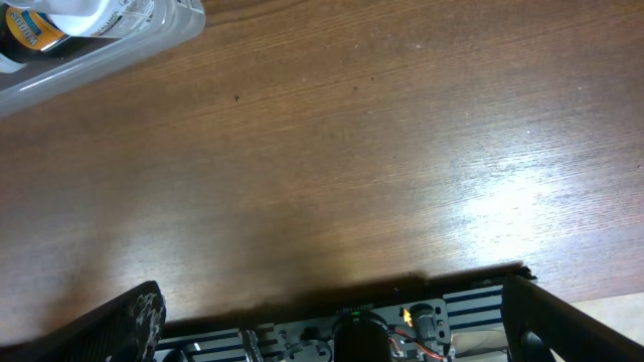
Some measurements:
[request] Is the container at <45, 79> to the gripper's left or to its right?
Options: left | right
[reply] left
[request] By how much should the gripper move forward to bring its tips level with the container at <45, 79>?
Options: 176 mm | 118 mm | 262 mm
[reply] 262 mm
